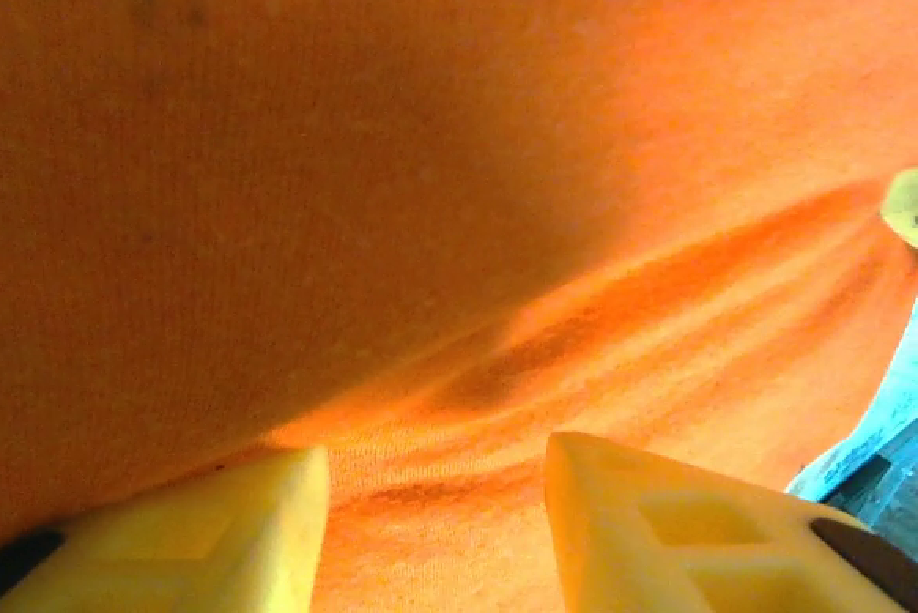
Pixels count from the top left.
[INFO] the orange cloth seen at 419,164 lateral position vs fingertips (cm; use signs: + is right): -0.2
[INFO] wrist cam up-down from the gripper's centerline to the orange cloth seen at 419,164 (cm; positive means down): -4.6
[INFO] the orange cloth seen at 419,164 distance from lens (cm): 7.9
